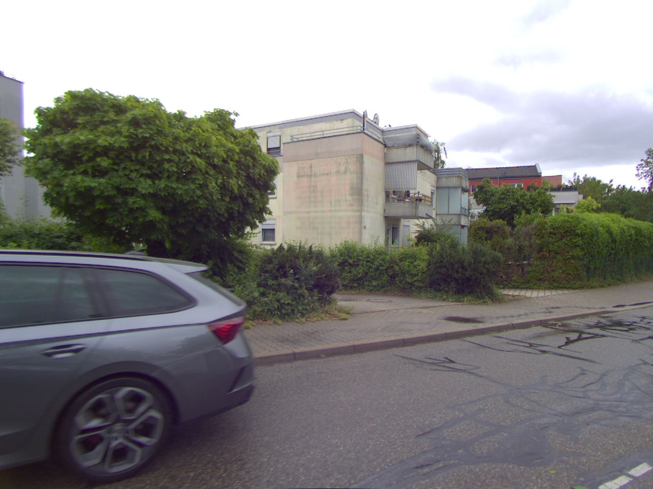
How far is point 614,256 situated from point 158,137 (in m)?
21.1

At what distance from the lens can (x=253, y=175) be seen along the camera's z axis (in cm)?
817

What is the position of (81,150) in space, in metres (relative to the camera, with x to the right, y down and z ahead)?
(-3.84, -1.41, 6.38)

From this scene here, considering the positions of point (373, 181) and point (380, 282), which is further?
point (373, 181)

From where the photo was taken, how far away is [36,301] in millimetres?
2795

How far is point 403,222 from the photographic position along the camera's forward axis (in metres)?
24.9

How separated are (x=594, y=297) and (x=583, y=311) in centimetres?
384

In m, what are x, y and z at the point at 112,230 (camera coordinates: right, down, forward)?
(-3.98, -0.24, 7.52)

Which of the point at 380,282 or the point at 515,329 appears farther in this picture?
the point at 380,282

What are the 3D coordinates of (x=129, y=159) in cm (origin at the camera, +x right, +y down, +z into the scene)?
(-326, -136, 671)

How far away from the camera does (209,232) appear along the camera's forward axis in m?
7.70

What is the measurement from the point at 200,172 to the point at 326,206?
13258 millimetres

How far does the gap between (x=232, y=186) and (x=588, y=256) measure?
1567 centimetres

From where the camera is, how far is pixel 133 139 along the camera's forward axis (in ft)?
21.7

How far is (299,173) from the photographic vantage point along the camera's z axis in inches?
825

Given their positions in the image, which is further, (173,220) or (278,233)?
(278,233)

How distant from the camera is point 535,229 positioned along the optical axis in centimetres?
1602

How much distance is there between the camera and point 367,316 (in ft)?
27.9

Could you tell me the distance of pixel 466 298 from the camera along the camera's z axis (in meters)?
11.4

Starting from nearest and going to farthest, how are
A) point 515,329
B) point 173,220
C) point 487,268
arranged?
point 173,220
point 515,329
point 487,268

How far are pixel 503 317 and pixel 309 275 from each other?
432 centimetres

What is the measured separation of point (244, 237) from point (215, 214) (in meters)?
2.00

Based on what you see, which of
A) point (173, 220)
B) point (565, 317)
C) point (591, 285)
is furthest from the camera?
point (591, 285)
